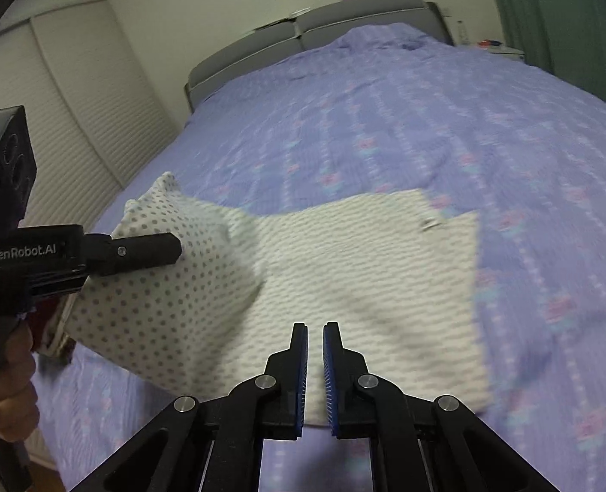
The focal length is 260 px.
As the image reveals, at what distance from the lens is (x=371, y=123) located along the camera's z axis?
0.332 meters

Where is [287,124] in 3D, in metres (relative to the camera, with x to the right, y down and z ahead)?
(-0.028, -0.218, 0.440)

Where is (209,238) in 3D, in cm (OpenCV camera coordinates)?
(-6.7, -0.6, 18.1)

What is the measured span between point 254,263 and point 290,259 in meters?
0.029

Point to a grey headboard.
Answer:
(310, 23)

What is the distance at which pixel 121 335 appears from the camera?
12.0 centimetres

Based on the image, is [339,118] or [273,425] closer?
[273,425]

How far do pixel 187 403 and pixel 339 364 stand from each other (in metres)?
0.053

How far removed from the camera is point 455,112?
28.5 cm

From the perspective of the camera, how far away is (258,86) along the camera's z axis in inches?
41.79

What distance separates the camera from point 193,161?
0.534 metres

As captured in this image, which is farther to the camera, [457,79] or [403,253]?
[457,79]

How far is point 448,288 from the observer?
0.147 meters

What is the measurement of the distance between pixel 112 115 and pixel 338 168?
194.4 cm

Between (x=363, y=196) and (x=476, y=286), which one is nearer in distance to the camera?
(x=476, y=286)

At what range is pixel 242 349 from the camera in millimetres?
163

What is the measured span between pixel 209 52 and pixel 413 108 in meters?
1.909

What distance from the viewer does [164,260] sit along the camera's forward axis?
0.139 metres
